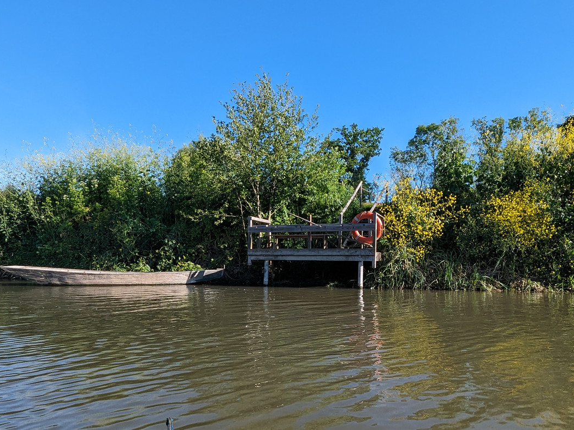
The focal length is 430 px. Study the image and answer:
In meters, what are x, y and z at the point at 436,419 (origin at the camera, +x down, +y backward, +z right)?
(1.38, -2.82, 1.01)

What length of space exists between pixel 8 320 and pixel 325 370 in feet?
18.5

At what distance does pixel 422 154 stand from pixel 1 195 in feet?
102

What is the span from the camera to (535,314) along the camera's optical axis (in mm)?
7214

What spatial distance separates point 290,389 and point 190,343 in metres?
2.07

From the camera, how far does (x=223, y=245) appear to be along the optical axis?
1553 cm

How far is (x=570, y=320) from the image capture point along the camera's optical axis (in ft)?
21.8

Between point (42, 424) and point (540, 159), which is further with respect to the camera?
point (540, 159)

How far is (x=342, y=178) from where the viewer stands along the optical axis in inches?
719

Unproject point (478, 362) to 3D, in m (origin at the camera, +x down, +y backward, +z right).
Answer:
(1.48, -4.16, 1.92)

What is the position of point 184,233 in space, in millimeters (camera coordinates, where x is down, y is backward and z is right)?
(687, -16284, -3801)

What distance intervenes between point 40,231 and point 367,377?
18.8 meters

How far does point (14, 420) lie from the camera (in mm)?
2975

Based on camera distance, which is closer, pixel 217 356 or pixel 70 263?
pixel 217 356

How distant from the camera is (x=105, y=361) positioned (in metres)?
4.43

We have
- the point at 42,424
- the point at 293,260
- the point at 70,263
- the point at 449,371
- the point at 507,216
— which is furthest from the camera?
the point at 70,263

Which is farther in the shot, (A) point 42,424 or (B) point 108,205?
(B) point 108,205

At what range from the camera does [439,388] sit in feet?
11.2

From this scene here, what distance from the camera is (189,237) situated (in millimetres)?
16241

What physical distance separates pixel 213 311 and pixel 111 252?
1059 cm

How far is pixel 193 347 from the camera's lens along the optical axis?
4.96 meters

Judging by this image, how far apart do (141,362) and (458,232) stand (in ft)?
36.6

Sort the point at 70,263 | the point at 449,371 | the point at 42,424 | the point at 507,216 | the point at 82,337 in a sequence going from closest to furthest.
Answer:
the point at 42,424
the point at 449,371
the point at 82,337
the point at 507,216
the point at 70,263
